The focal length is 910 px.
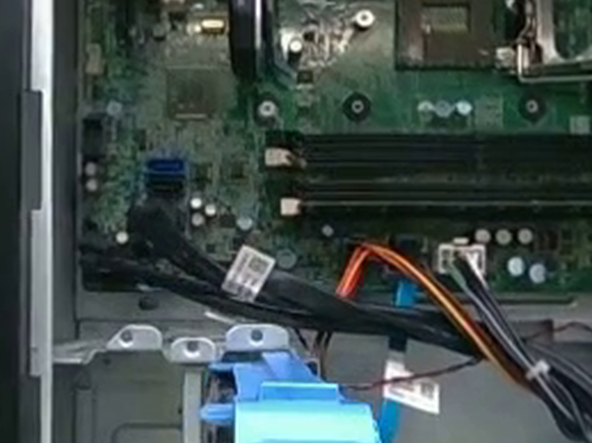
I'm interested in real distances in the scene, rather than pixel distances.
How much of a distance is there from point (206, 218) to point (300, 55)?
8.0 centimetres

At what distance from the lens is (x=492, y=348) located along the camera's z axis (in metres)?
0.338

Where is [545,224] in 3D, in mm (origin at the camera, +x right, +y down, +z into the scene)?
(105, 2, 396)

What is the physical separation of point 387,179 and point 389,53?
56 millimetres

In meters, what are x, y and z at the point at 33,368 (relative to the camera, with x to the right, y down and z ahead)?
(-0.070, 0.039, 0.235)

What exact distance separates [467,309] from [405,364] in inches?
1.22

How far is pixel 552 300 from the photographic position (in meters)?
0.400

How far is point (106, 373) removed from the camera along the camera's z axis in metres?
0.398

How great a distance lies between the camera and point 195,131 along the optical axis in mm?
395

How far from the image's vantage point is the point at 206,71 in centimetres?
39.8

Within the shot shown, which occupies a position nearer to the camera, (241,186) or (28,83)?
(28,83)

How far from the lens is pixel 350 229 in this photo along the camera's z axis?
38.8cm

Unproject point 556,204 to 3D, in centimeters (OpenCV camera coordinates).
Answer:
(10.7, -0.7, 38.7)

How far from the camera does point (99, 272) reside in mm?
380

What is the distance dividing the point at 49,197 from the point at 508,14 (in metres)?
0.241

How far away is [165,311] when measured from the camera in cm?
39.8

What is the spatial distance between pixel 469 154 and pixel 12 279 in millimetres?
223

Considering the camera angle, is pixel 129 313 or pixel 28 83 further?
pixel 129 313

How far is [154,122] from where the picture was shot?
0.395 metres

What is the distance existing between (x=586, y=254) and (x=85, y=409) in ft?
0.750
